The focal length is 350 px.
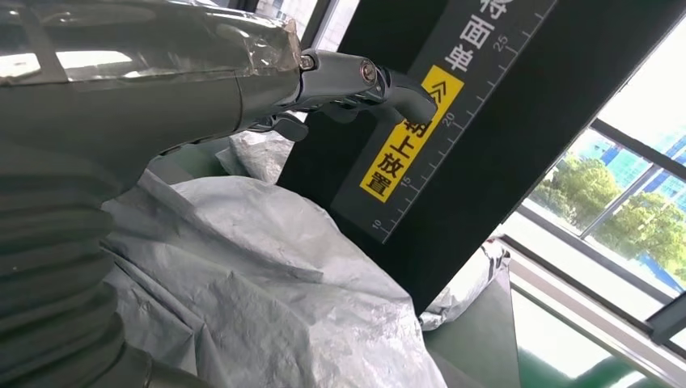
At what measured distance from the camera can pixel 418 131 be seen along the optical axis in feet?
0.595

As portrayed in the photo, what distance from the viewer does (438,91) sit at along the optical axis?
0.172 metres

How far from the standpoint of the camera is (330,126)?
0.201m

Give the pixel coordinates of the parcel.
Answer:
[276,291]
